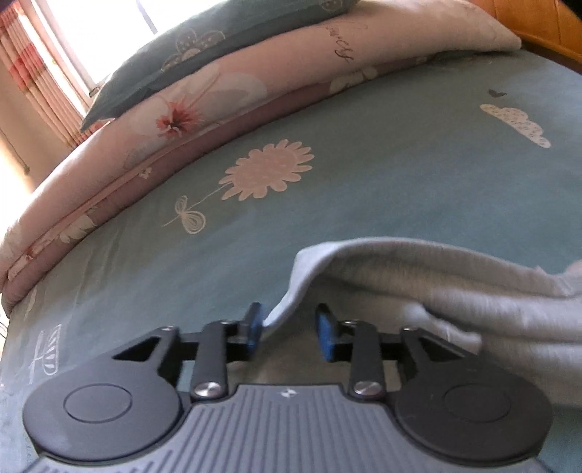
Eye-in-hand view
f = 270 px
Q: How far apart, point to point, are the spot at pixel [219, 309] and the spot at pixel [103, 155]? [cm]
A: about 43.9 centimeters
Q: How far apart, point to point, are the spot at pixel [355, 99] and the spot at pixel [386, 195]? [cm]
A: about 27.8 centimeters
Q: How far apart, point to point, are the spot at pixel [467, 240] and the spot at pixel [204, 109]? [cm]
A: about 44.4 centimeters
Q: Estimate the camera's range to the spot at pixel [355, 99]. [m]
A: about 0.438 meters
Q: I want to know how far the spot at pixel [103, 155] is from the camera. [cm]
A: about 43.9 centimeters
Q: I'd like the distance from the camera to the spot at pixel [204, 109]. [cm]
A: about 42.0 centimeters
